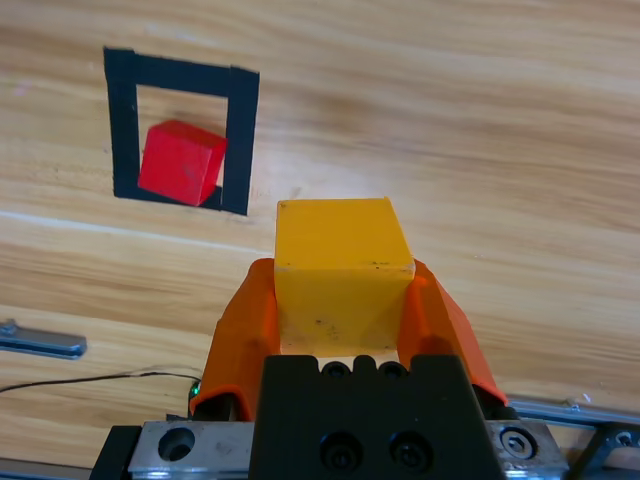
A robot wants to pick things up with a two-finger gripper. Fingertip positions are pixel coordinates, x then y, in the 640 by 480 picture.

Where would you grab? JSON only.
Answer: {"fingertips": [[179, 207], [203, 102]]}

